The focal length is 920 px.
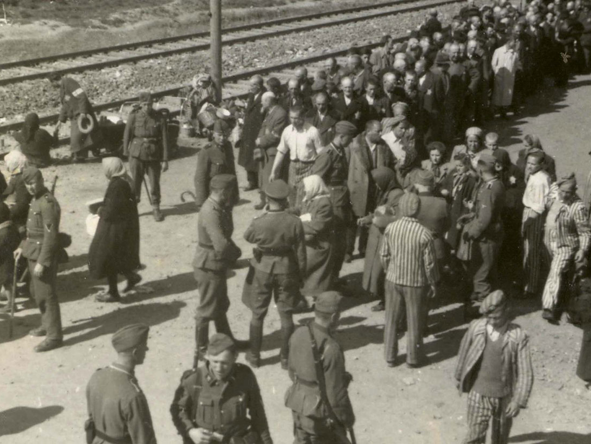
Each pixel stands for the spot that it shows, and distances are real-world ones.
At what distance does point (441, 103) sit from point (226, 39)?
9745 mm

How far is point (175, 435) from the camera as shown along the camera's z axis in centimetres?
819

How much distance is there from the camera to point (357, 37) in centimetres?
2525

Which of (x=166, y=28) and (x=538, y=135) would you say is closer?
(x=538, y=135)

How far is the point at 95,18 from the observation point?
26182mm

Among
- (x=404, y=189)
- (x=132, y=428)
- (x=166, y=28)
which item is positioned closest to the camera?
(x=132, y=428)

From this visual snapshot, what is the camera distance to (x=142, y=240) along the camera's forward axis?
12.6 meters

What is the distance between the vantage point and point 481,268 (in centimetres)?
1045

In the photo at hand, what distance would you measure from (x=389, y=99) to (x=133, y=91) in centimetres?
739

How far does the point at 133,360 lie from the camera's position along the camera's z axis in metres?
6.25

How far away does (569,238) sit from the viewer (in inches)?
394

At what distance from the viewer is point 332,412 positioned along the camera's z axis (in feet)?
22.2

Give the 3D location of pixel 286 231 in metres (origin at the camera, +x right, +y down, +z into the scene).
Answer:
(-0.09, 0.10, 8.89)

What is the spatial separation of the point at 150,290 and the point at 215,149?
1946 mm

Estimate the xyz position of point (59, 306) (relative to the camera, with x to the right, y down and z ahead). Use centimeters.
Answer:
(-251, 89, 970)

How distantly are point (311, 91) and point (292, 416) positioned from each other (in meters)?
7.81

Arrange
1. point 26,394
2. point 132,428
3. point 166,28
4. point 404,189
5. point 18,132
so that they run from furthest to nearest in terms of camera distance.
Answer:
point 166,28
point 18,132
point 404,189
point 26,394
point 132,428

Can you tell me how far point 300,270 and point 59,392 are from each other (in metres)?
2.63

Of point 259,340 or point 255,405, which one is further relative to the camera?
point 259,340

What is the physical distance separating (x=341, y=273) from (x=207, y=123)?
364 centimetres

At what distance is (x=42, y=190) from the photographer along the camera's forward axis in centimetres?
955

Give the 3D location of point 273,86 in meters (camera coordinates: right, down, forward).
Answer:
(-0.35, -2.09, 14.20)

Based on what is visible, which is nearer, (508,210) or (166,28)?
(508,210)
